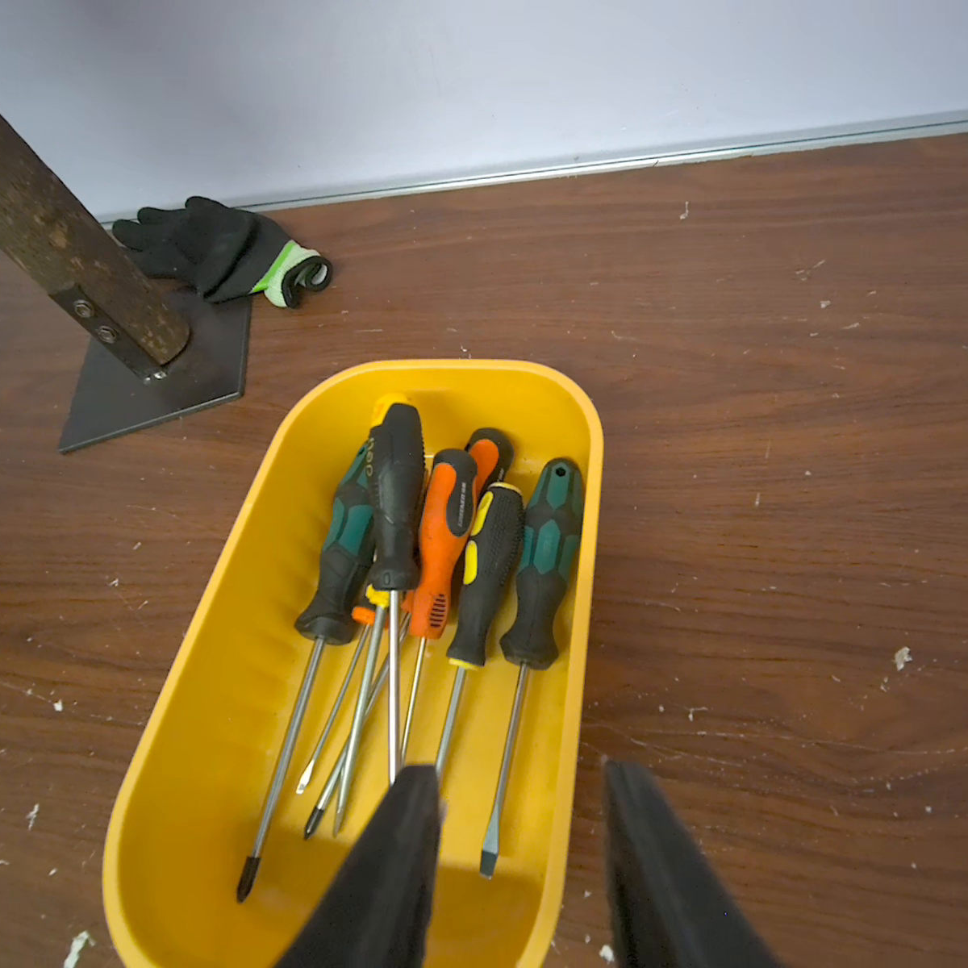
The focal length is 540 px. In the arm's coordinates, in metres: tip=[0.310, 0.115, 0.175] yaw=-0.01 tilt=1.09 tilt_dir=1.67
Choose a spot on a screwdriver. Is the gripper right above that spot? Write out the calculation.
Screwdriver: at (555, 512)
Going straight down, the gripper lands at: (558, 843)
Offset right in the image ≈ 0.003 m
Offset up in the image ≈ 0.133 m
Image right, in the arm's axes = (cos(yaw), sin(yaw)) = (cos(-0.01), sin(-0.01)) = (1.000, -0.010)
Image up, in the arm's axes = (-sin(yaw), cos(yaw)) = (0.010, 1.000)
Move = offset right × image right + offset up × image up = 0.003 × (1.000, -0.010) + 0.133 × (0.010, 1.000) = (0.004, 0.133) m
New position = tip + move = (0.310, 0.115) + (0.004, 0.133) = (0.314, 0.248) m
Distance to move = √(0.004² + 0.133²) = 0.133 m
Lined up (within 0.02 m)? 0.133 ≥ 0.02, so no
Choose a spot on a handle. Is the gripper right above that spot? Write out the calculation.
Handle: at (501, 512)
Going straight down, the gripper lands at: (558, 843)
Offset right in the image ≈ -0.023 m
Offset up in the image ≈ 0.132 m
Image right, in the arm's axes = (cos(yaw), sin(yaw)) = (cos(-0.01), sin(-0.01)) = (1.000, -0.010)
Image up, in the arm's axes = (-sin(yaw), cos(yaw)) = (0.010, 1.000)
Move = offset right × image right + offset up × image up = -0.023 × (1.000, -0.010) + 0.132 × (0.010, 1.000) = (-0.022, 0.132) m
New position = tip + move = (0.310, 0.115) + (-0.022, 0.132) = (0.288, 0.247) m
Distance to move = √((-0.022)² + 0.132²) = 0.134 m
Lined up (within 0.02 m)? 0.134 ≥ 0.02, so no
